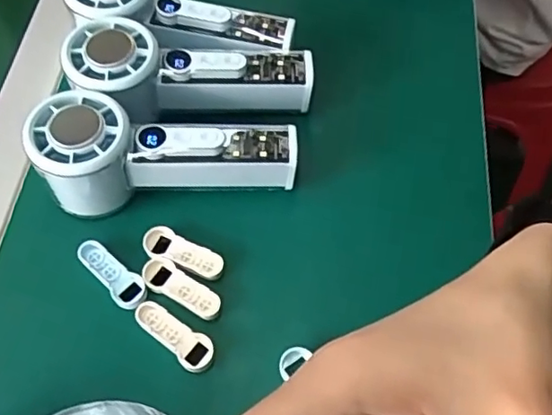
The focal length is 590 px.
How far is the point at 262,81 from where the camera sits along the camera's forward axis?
37.5 centimetres

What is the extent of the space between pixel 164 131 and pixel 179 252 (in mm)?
72

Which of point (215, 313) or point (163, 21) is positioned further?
point (163, 21)

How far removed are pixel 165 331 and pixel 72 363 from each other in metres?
0.056

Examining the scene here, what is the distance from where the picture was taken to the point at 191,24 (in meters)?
0.392

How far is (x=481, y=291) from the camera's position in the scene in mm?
183

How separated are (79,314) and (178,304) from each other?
5.9cm

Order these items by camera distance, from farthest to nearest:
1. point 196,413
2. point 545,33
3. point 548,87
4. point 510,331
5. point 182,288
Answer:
point 548,87, point 545,33, point 182,288, point 196,413, point 510,331

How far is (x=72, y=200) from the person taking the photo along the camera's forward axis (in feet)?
1.173

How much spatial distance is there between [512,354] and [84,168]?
239mm

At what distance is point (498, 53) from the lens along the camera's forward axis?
702 mm

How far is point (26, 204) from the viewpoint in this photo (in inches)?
14.06

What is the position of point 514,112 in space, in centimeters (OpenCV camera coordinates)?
(33.8, -13.4, 83.9)

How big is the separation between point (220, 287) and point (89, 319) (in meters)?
0.078

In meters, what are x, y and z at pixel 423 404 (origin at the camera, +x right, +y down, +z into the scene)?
(0.039, 0.053, 0.157)

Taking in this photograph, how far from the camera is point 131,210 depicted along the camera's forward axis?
1.180ft

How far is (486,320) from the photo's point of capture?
0.169 metres

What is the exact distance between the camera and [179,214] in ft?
1.180

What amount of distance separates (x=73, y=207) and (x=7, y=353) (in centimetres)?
9.1

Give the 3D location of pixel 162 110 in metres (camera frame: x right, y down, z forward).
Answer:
(-0.075, -0.064, 0.390)

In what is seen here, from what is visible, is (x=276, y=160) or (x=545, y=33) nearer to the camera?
(x=276, y=160)

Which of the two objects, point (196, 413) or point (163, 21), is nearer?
point (196, 413)

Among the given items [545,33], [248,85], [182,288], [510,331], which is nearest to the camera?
[510,331]
